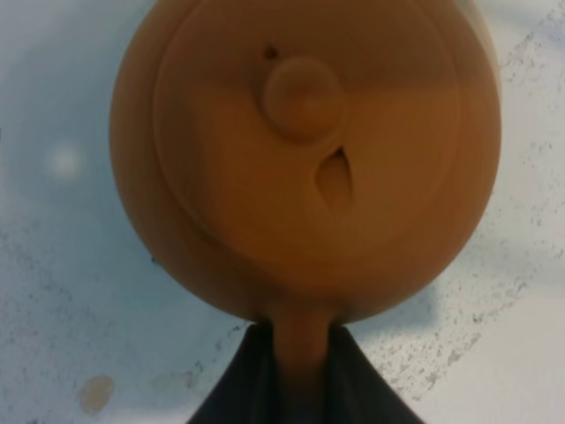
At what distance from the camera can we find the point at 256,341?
0.109 m

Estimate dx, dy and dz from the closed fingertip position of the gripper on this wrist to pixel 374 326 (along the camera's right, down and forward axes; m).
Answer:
(0.026, 0.007, 0.053)

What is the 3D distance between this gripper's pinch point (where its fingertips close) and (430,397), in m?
0.073

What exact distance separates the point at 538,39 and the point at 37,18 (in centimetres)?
16.3

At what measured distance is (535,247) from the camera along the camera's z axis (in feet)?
0.577

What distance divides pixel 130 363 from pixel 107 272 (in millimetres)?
30

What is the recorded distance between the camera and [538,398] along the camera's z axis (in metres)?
0.174

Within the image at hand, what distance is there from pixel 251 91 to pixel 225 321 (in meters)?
0.093

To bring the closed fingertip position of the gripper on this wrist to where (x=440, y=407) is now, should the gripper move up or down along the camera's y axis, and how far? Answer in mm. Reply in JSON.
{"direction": "down", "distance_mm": 32}

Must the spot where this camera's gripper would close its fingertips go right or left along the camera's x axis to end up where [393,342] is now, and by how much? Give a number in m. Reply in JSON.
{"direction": "right", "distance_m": 0.032}

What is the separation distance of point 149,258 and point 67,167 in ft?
0.130

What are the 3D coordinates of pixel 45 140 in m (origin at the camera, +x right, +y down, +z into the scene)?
(-0.078, -0.024, 0.175)

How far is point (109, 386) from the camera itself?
0.569 feet

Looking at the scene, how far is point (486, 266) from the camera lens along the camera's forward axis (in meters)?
0.176

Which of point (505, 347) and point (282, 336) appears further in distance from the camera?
point (505, 347)

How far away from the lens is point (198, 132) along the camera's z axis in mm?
105

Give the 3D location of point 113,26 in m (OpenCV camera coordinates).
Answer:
(-0.056, -0.061, 0.175)

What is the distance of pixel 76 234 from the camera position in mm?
174

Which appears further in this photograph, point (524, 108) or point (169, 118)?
point (524, 108)

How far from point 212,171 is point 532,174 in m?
0.119

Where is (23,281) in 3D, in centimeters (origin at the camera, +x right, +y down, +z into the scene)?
(-8.5, 2.2, 17.4)

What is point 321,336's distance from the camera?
0.103m

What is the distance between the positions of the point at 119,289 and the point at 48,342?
0.028 m

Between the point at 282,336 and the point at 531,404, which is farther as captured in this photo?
the point at 531,404

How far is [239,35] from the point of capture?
0.103 meters
